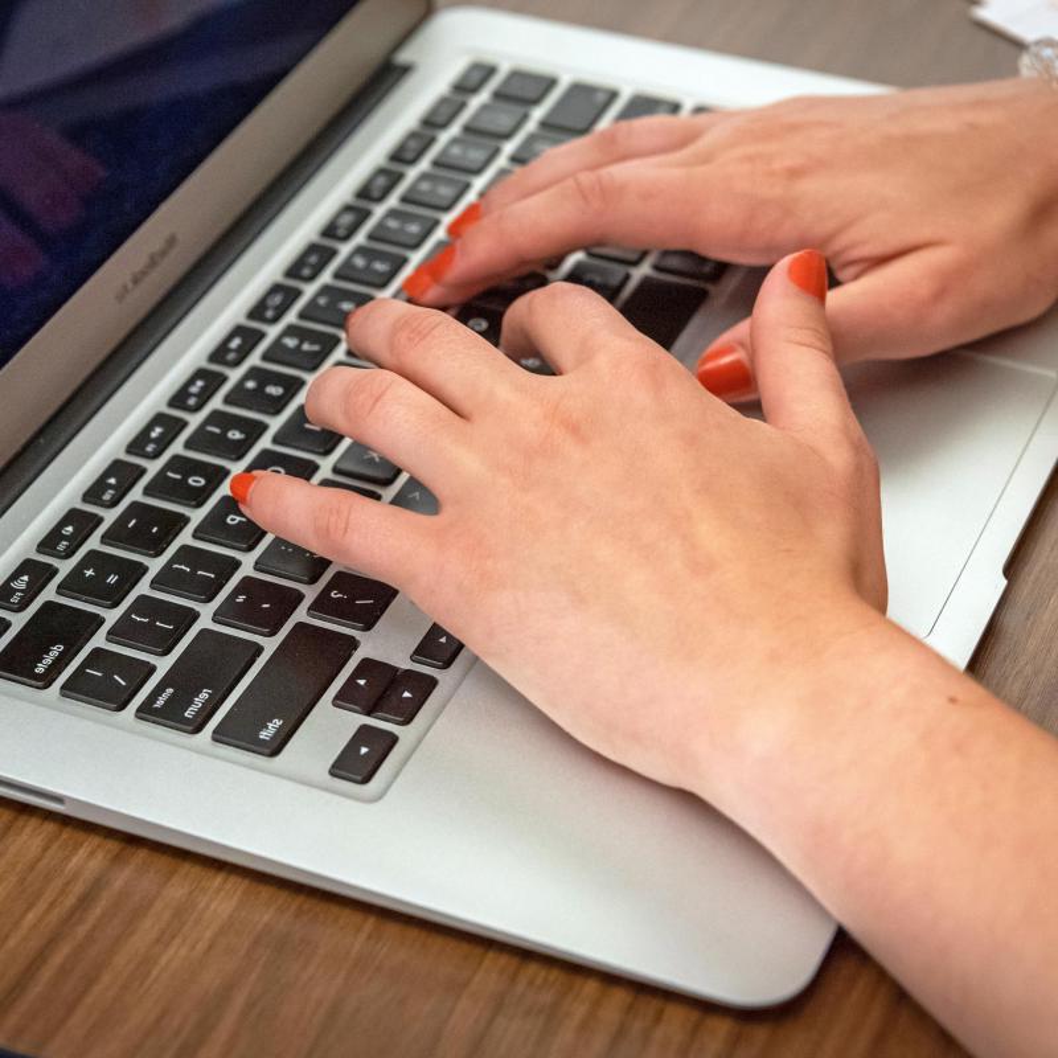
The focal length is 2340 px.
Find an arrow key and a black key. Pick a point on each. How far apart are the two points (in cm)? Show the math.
Arrow key: pixel (364, 754), depth ~ 49.9 cm
Black key: pixel (284, 689), depth ~ 51.2 cm
Offset across the image ~ 2.2 cm
Depth offset = 51.2 - 49.9 = 1.3 cm
Total distance = sqrt(offset across the image**2 + depth offset**2) = sqrt(2.2**2 + 1.3**2) = 2.6 cm
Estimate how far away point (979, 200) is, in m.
0.594
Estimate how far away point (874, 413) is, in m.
0.576
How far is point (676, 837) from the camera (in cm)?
48.2
